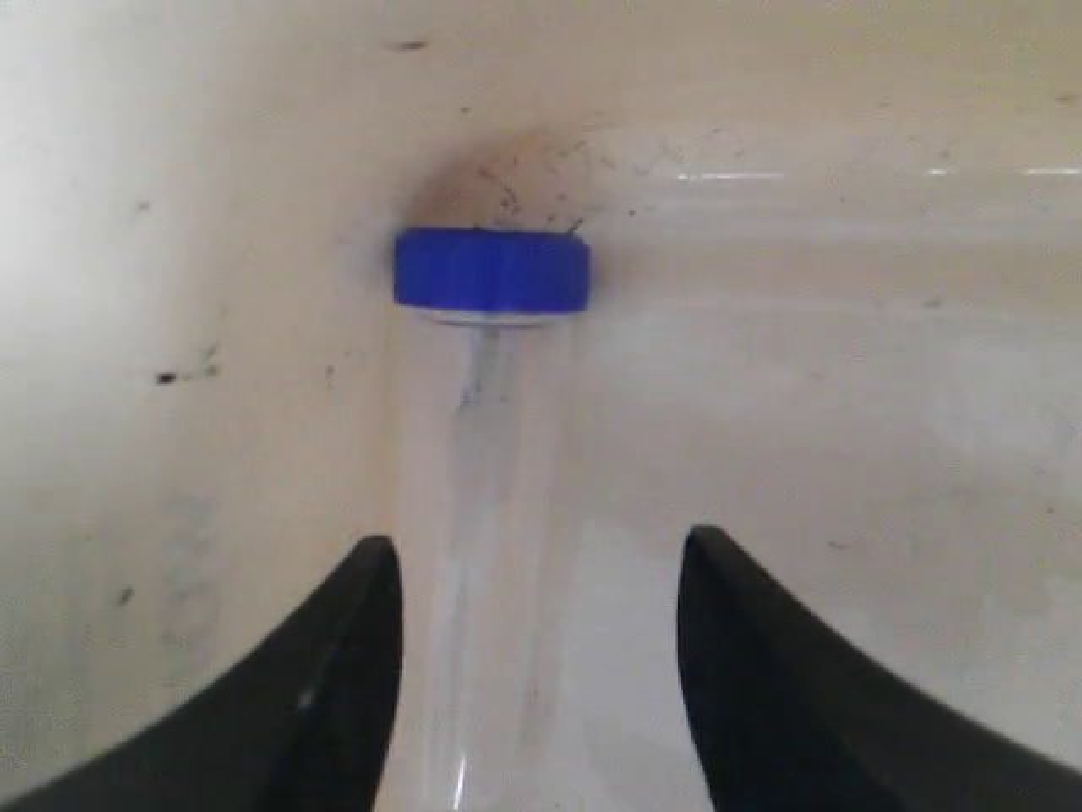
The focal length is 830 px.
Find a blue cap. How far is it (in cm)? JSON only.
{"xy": [491, 269], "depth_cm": 13.1}
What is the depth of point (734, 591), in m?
0.097
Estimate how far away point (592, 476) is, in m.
0.162
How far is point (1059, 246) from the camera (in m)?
0.133
